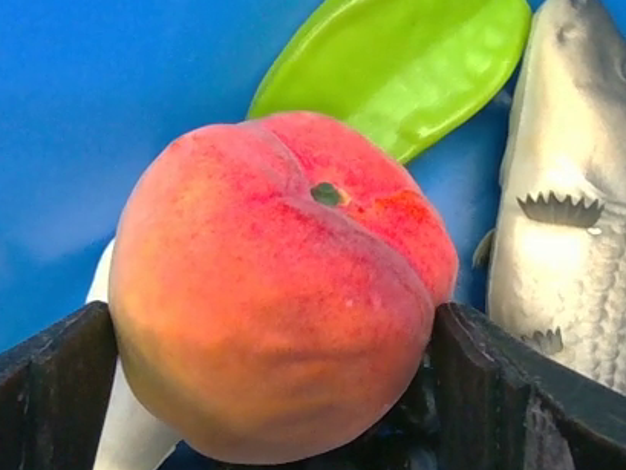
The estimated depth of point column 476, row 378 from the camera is 0.111 m.
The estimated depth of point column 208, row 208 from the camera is 0.117 m.
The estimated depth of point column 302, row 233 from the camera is 0.117 m.
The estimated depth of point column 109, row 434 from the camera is 0.176 m.
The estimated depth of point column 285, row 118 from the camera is 0.142 m.
